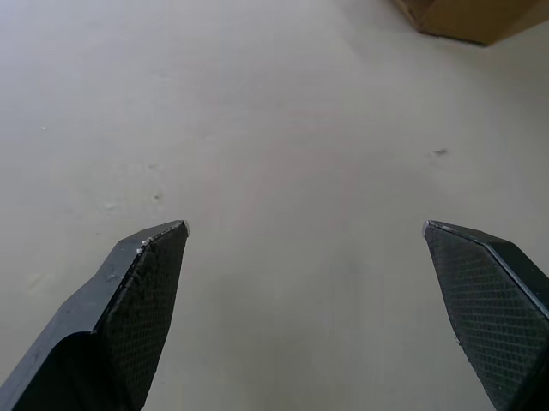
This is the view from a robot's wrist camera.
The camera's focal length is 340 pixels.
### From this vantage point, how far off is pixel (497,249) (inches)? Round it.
~3 inches

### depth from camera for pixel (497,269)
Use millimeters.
~68 millimeters

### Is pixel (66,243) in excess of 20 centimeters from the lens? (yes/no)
No

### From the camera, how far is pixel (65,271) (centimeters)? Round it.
~10 centimeters

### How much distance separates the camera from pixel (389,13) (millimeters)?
~176 millimeters

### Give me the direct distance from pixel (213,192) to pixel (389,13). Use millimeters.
~137 millimeters

